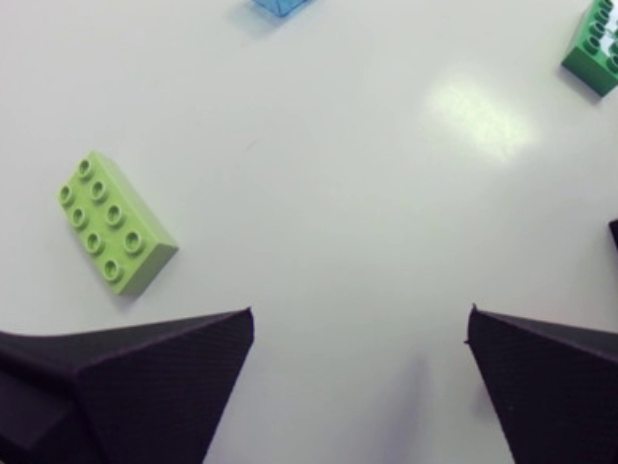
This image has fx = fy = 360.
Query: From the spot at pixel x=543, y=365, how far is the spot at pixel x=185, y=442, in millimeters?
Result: 83 mm
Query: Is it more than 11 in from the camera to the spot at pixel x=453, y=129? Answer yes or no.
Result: no
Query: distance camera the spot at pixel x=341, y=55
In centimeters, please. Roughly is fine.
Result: 16 cm
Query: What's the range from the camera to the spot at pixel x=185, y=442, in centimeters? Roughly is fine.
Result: 7 cm
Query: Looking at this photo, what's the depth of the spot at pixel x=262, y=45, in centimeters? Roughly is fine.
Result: 17 cm
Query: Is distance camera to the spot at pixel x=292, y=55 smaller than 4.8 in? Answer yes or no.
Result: no
